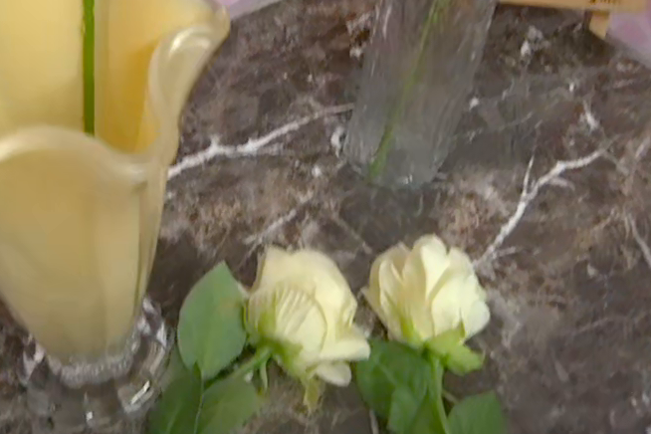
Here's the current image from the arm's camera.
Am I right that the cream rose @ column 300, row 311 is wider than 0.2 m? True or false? False
